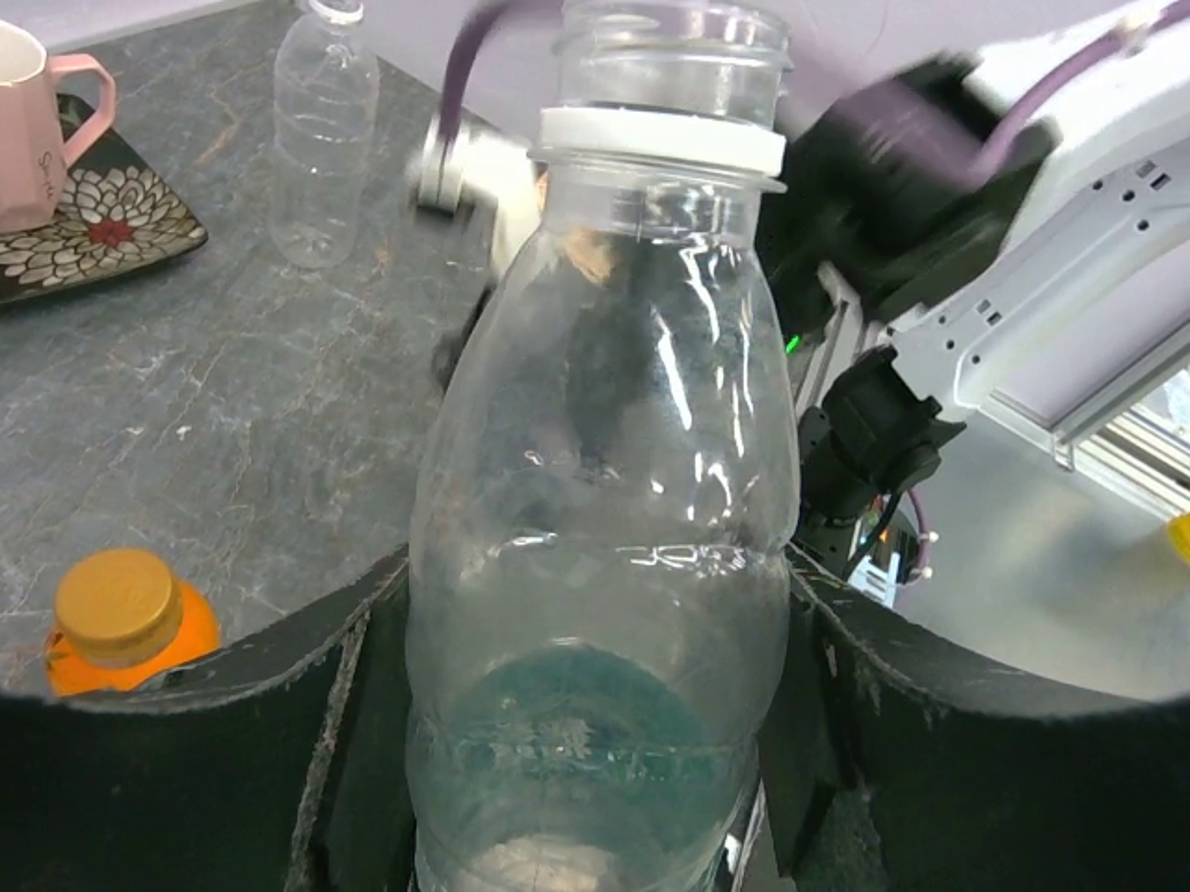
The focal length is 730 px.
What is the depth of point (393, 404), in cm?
51.9
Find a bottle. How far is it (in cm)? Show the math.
Pixel: (324, 73)
Opposite edges: (276, 133), (371, 135)
Size in the image = √((371 - 276)² + (135 - 133)²) = 95 px
True size ≈ 6.1 cm
Depth = focal length · true size / size in the image = 730 · 6.1 / 95 = 46.9 cm
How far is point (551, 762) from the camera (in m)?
0.088
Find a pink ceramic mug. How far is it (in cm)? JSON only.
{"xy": [34, 158], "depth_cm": 44.6}
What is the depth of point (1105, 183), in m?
0.412
